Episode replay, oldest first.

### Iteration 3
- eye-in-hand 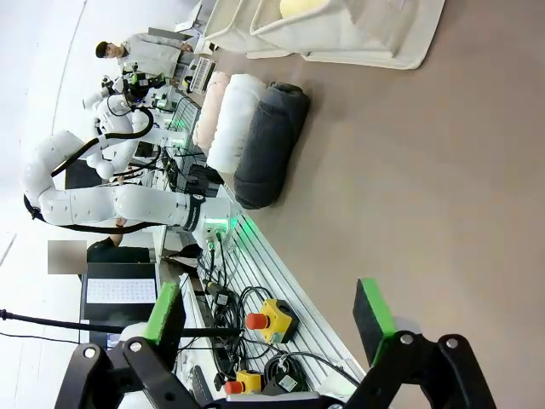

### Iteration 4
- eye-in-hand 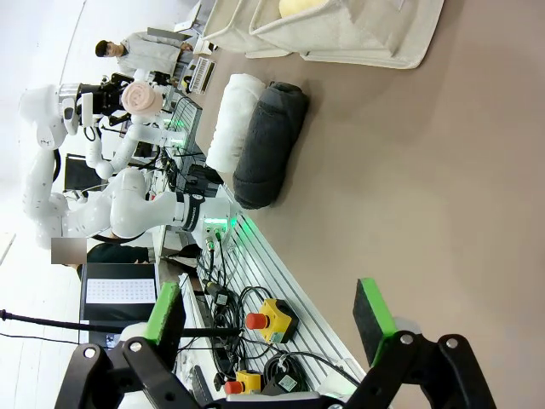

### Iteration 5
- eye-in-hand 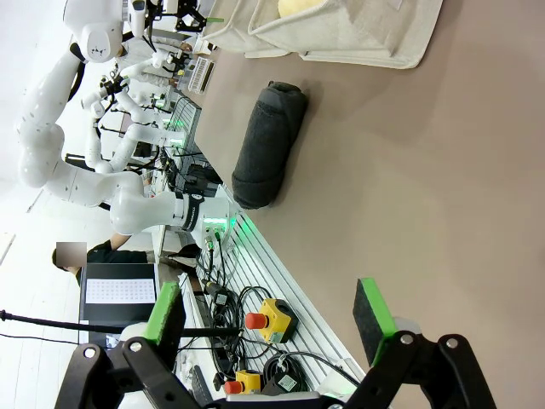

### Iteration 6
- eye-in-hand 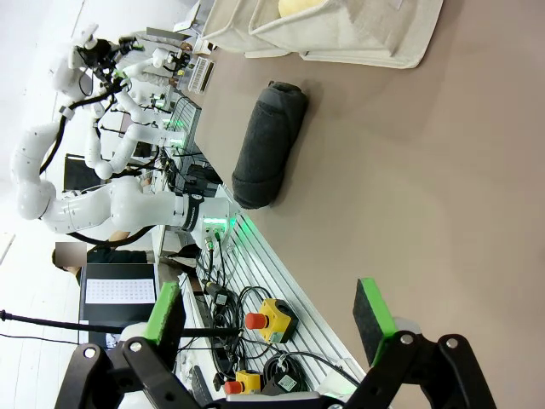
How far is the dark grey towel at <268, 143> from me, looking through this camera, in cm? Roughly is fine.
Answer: Roughly 47 centimeters
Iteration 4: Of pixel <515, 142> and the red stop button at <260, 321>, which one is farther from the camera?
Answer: The red stop button at <260, 321>
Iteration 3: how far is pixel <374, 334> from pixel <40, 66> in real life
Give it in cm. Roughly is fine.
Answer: Roughly 508 centimeters
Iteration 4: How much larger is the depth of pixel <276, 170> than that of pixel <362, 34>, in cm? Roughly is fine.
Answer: Roughly 22 centimeters
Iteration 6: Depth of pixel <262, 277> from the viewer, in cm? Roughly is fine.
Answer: Roughly 81 centimeters
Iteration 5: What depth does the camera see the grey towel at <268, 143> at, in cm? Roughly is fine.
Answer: Roughly 47 centimeters
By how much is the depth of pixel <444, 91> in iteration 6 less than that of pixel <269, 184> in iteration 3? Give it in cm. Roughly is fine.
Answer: 23 centimeters
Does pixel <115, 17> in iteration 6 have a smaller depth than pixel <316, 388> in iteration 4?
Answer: No
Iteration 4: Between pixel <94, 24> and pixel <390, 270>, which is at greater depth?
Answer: Pixel <94, 24>
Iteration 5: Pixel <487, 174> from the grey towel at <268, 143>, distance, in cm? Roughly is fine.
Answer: Roughly 32 centimeters
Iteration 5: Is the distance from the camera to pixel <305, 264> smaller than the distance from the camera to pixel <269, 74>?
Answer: Yes
